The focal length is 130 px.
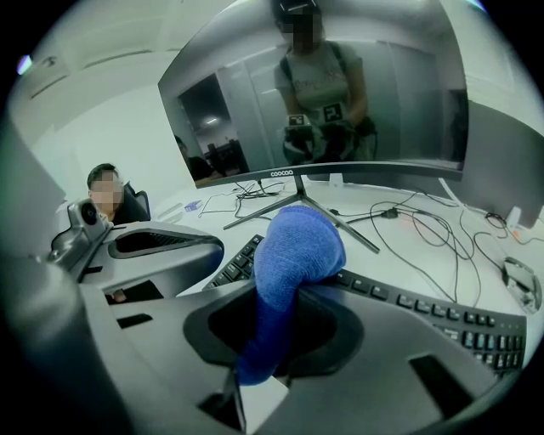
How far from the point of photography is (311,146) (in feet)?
0.618

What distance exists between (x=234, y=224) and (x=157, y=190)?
1.780 m

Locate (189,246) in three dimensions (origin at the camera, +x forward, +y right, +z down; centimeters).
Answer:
(8.6, -6.4, 2.2)

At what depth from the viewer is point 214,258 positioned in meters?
0.094

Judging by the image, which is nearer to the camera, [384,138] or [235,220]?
[384,138]

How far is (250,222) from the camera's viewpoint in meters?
0.312

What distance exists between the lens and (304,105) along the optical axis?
15.6cm

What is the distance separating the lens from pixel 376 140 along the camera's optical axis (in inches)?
5.43

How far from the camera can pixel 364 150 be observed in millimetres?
154

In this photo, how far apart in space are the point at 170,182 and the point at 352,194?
2.026 metres

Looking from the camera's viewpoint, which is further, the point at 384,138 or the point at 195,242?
the point at 384,138

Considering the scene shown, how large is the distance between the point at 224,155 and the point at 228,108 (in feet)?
0.337

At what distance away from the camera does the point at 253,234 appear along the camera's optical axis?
0.889 feet

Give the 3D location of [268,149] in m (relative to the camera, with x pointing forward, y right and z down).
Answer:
(0.222, -0.012, -0.127)

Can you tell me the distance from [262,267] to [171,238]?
0.080 meters

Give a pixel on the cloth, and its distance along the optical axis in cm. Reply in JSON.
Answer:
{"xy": [292, 251], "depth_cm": 8.7}

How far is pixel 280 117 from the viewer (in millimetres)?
181

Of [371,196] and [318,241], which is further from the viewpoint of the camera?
[371,196]

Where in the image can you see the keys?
[423,307]
